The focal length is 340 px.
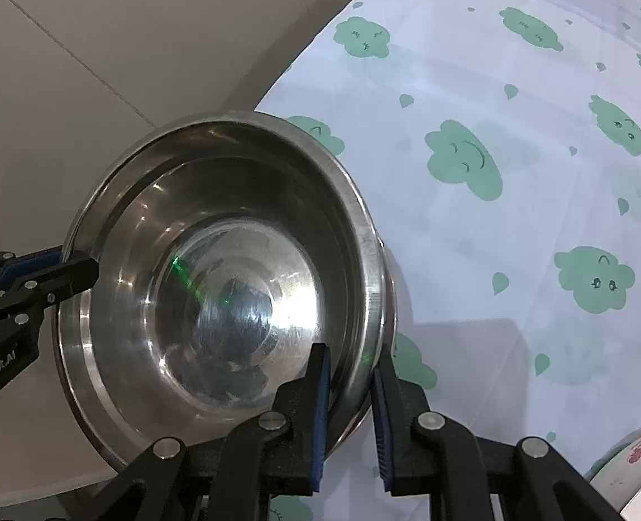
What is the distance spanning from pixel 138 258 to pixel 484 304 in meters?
0.21

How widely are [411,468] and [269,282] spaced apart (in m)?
0.13

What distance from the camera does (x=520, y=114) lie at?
0.686 feet

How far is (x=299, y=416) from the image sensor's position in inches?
3.23

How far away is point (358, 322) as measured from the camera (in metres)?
0.11

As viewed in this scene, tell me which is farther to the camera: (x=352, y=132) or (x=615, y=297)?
(x=352, y=132)

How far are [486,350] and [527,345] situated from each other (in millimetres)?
27

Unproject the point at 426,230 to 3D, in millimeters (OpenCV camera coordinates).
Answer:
(68, -19, 212)

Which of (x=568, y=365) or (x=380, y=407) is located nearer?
(x=380, y=407)

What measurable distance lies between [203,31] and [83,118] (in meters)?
0.23

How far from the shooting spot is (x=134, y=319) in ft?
0.60

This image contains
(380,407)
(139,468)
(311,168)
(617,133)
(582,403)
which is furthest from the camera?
(617,133)

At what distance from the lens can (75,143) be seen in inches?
13.68

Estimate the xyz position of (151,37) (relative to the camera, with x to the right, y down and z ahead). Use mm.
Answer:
(-239, -306, 357)

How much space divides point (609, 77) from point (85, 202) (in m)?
0.41

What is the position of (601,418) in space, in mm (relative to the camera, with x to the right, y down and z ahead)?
(183, 105, 150)

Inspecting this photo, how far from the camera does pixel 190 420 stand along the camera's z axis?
6.58 inches

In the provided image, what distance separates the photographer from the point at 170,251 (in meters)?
0.20

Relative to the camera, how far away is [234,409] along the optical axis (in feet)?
0.56

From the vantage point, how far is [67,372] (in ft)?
0.46

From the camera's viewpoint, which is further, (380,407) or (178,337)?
(178,337)

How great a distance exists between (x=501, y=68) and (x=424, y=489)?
29.2cm

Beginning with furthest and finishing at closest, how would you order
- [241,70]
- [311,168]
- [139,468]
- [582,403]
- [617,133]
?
[241,70]
[617,133]
[582,403]
[311,168]
[139,468]
